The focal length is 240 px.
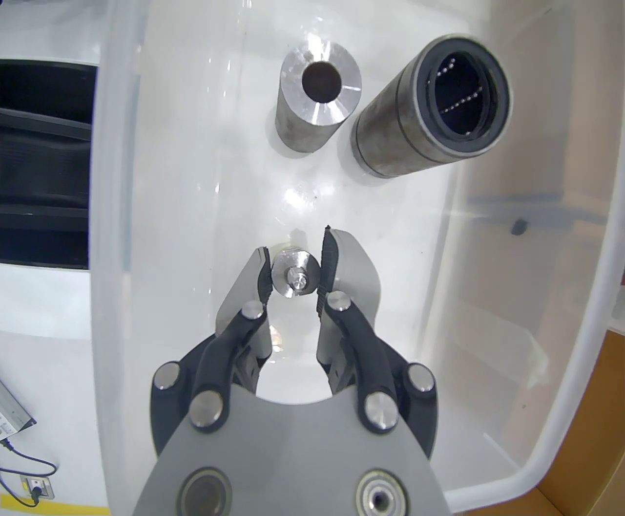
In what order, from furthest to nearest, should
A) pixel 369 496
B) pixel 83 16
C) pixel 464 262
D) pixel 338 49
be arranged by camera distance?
pixel 83 16 → pixel 464 262 → pixel 338 49 → pixel 369 496

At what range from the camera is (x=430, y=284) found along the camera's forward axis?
0.185 meters

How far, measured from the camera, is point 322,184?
161 millimetres

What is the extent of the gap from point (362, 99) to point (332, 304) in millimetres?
143

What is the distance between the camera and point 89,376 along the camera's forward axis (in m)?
0.428

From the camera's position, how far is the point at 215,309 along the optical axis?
16.6 centimetres

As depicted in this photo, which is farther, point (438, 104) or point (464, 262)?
point (464, 262)

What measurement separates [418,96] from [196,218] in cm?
13.9

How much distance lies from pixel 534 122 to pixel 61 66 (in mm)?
562

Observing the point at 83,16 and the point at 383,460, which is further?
the point at 83,16

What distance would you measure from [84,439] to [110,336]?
67.0 centimetres

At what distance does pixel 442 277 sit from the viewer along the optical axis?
18.2cm

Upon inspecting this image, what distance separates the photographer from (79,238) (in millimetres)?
450

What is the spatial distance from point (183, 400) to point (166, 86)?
0.167m

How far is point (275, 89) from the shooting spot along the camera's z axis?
14.6 centimetres

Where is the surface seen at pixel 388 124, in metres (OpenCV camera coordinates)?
(0.042, -0.059, 0.109)

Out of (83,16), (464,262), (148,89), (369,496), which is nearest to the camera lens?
(369,496)

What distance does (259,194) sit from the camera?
156mm

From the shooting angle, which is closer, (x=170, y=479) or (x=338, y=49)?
(x=170, y=479)

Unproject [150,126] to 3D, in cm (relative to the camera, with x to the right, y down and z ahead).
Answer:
(-9.3, -7.5, 13.9)

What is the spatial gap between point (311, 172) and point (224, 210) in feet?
0.209

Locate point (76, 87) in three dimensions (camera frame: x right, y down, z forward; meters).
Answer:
(-0.374, -0.268, 0.356)

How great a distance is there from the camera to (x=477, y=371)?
144 mm
